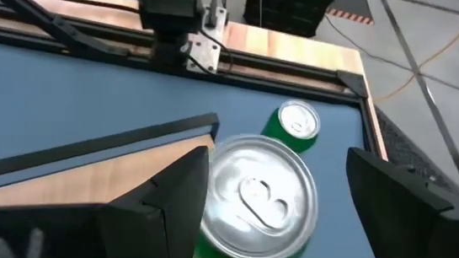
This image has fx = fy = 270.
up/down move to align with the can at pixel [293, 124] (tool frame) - Down by 73mm.
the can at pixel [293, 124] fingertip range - 220mm.
